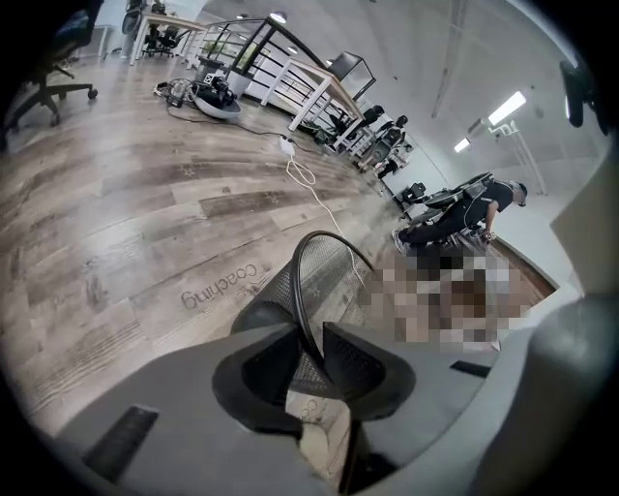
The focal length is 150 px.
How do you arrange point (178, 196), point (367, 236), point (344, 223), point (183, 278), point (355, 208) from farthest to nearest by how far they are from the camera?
point (355, 208) → point (367, 236) → point (344, 223) → point (178, 196) → point (183, 278)

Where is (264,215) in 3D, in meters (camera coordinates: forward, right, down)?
(0.530, -0.174, -0.122)

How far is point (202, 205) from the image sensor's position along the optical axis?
0.385 m

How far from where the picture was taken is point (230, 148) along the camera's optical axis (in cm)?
60.2

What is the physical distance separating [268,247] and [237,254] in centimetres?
10.8

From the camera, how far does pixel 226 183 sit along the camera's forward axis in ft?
1.597

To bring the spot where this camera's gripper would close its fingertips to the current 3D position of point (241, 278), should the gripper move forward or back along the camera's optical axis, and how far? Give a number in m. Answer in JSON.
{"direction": "forward", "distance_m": 0.254}

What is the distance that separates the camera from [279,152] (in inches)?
35.29

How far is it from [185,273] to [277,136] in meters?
1.291

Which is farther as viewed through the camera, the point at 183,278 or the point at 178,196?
the point at 178,196

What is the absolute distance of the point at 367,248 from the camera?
0.971 metres

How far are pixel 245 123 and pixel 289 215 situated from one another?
0.927m

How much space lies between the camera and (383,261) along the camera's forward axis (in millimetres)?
1072

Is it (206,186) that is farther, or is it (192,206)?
(206,186)

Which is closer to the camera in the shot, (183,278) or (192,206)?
(183,278)

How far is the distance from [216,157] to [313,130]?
1.888m

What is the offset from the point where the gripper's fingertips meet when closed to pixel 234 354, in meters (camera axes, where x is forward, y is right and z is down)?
(-0.055, -0.044, -0.003)

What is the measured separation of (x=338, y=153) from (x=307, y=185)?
2.190 metres

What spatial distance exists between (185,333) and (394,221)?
286.1 centimetres

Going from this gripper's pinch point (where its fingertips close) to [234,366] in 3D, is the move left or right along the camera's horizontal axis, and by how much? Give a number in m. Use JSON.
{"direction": "left", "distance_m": 0.040}

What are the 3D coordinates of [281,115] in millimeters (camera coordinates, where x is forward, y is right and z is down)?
(1645, -410, -1897)

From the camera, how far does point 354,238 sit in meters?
0.922

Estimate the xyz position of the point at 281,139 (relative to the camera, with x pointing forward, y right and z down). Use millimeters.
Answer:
(1004, -230, -869)

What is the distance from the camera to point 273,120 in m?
1.274

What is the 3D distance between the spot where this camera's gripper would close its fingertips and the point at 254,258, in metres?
0.357

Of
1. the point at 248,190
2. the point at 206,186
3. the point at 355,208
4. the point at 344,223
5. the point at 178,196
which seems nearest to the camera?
the point at 178,196

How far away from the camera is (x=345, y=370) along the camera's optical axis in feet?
0.244
